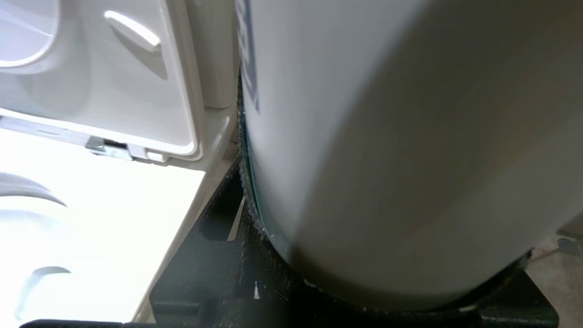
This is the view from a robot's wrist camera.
Question: Is the surface at (29,97) more than 0.6 m from where the picture was taken?
Answer: no

Question: Depth reading at the surface at (29,139)? (Unit: meters) Reply in plain English.
Answer: That's 0.414 m.

Question: Taking 0.3 m as the threshold, is the surface at (121,240) beyond it from the camera?
Answer: yes

Question: Is the surface at (34,72) located more distant from the camera compared to the surface at (106,128)?
Answer: no

Question: nearer the camera? the surface at (188,18) or the surface at (190,149)
Reply in plain English.
Answer: The surface at (188,18), it seems.

Question: Using depth, how far is the surface at (188,18) from the surface at (190,149)? (Unit: meters) Reply in plain English.
Answer: I get 0.148 m.

